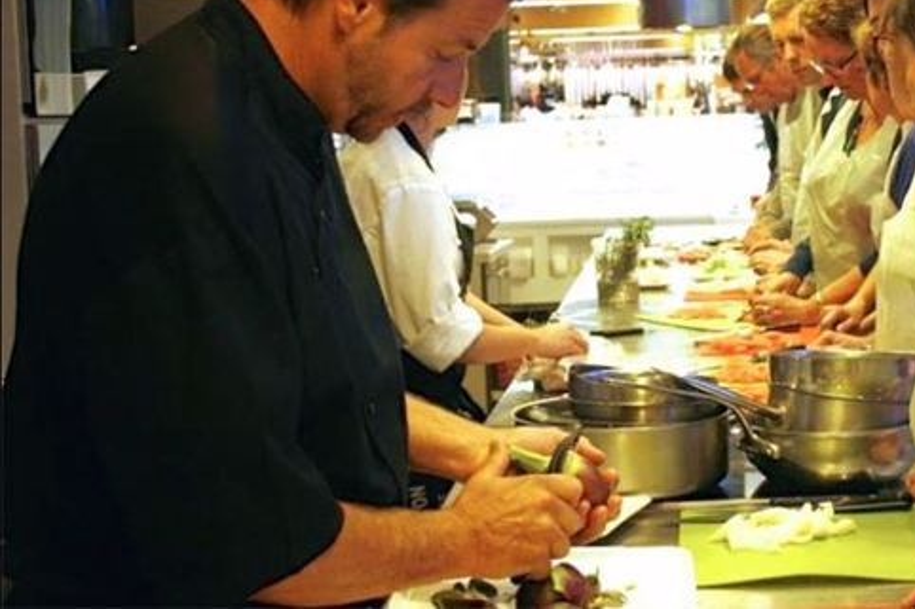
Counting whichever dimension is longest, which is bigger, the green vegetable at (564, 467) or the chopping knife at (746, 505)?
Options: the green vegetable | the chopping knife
the chopping knife
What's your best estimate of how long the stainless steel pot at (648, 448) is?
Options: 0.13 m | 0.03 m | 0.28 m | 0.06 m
0.28 m
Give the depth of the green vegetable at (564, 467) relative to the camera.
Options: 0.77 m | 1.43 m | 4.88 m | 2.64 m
2.64 m
